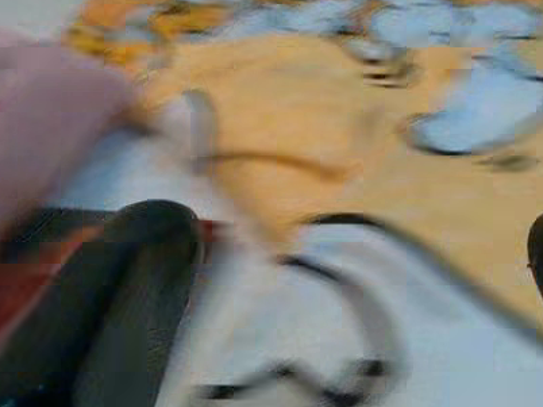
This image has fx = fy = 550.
From the camera, how far is the surface at column 401, row 360? Give it in centimeters. Leave out the unit.
Answer:
22.4
Camera distance of the surface at column 181, row 121? Give it in centimeters. Leave out the unit.
Answer:
41.3
How much extra distance from the camera does the surface at column 327, row 133 have compared with the surface at column 233, row 314? Give it in centimeters. Leave out the unit.
Answer:
5.4
Work out how far the surface at column 231, row 285 is from the camera's viewpoint. Give it in centimeters. Leave out the unit.
Answer:
31.6
What distance separates the surface at column 332, row 43 from the camera? Give it in centimeters. Leave out the unit.
Answer:
48.3
Looking at this photo, what's the depth of the surface at column 412, row 246? Give it in centimeters. Leave out the unit.
Answer:
25.4
Quick check: how far is the surface at column 327, row 133 from the surface at column 332, row 43? Give it in centimeters. Leave out the unit.
Answer:
17.0
